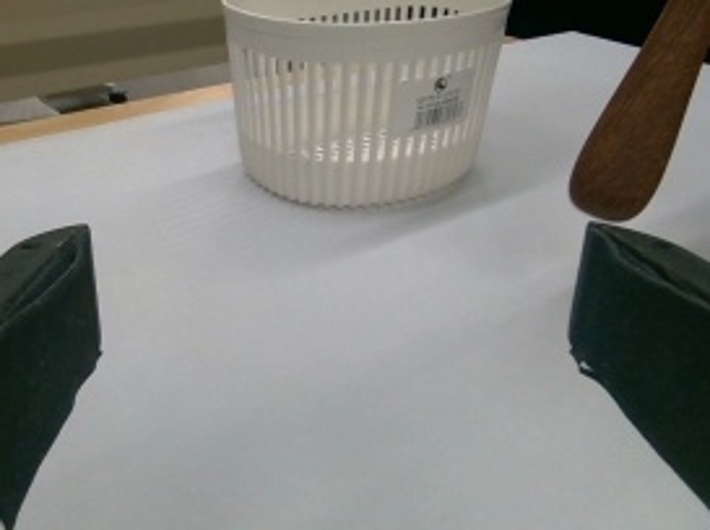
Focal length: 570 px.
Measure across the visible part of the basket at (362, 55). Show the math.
Actual span: about 14.2 cm
Edges: (228, 29), (489, 89)
Span in the image = sqrt((489 - 228)^2 + (89 - 29)^2) = 268 px
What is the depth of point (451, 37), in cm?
26.6
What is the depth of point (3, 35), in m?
1.27
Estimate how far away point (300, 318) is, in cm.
23.7
